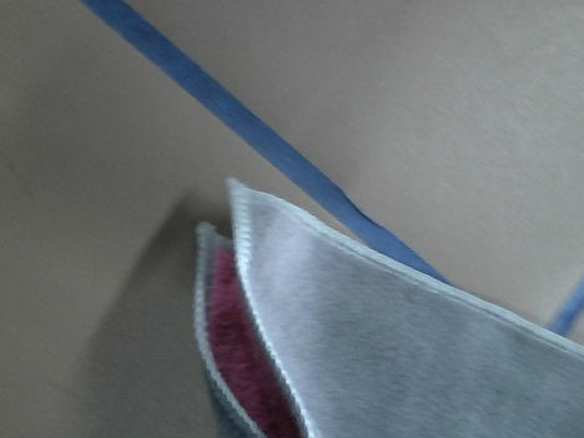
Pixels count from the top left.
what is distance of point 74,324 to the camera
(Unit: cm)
21.2 cm
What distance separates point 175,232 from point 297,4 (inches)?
3.9 in
